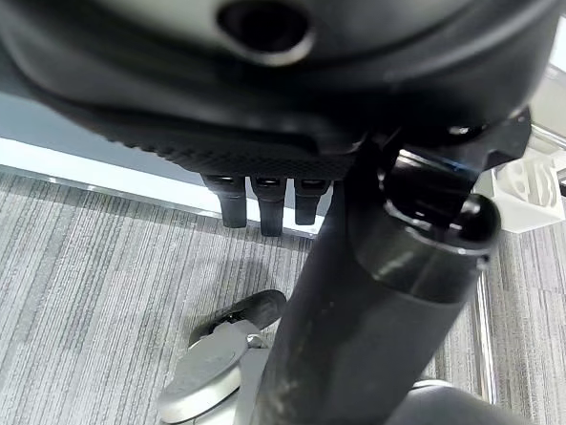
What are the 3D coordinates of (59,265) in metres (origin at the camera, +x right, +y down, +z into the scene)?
(-0.377, 0.092, 0.517)

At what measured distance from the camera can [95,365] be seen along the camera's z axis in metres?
0.50

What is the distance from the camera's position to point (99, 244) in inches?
21.79

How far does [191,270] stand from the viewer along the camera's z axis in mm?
584

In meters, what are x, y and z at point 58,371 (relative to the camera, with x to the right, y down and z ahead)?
(-0.356, 0.255, 0.473)

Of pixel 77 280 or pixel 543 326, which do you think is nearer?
pixel 77 280

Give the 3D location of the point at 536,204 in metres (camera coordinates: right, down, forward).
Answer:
(0.681, -0.021, 0.731)

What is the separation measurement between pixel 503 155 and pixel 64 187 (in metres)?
0.67

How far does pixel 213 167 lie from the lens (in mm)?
79

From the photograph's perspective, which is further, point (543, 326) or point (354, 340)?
point (543, 326)

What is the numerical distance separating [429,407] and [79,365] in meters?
0.58

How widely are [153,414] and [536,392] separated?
987mm

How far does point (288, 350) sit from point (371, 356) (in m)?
0.03

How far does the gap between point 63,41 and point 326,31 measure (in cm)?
4.0

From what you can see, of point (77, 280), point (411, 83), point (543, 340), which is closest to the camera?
point (411, 83)

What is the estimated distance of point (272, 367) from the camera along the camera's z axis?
0.316 ft

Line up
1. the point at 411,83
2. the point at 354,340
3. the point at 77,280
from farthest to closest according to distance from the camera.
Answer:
the point at 77,280 > the point at 354,340 > the point at 411,83

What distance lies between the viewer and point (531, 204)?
2.400 ft

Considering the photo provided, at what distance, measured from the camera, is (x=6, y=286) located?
0.48 m

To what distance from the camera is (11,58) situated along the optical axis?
0.05m

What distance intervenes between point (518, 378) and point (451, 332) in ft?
0.86

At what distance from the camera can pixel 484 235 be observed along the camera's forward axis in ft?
0.21

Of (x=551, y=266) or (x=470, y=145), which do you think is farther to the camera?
(x=551, y=266)
